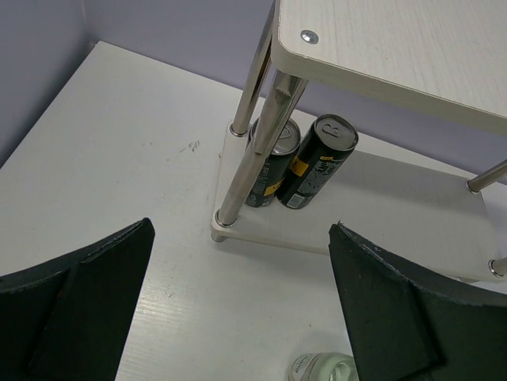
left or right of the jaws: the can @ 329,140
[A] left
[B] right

[B]

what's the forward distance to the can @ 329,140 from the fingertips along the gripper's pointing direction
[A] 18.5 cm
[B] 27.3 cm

[A]

